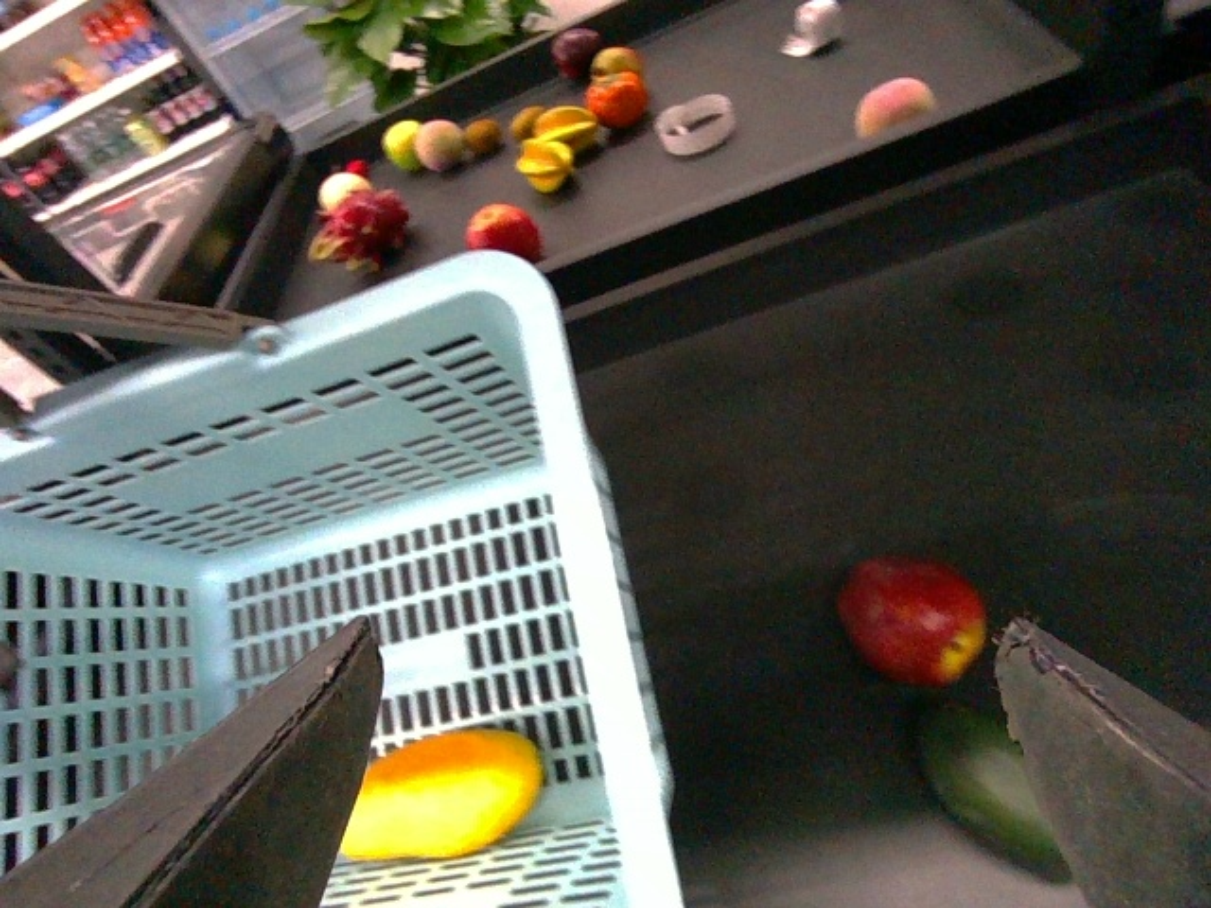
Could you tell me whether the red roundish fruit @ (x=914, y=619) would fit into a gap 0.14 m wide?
yes
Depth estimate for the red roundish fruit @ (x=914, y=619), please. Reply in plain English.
0.454 m from the camera.
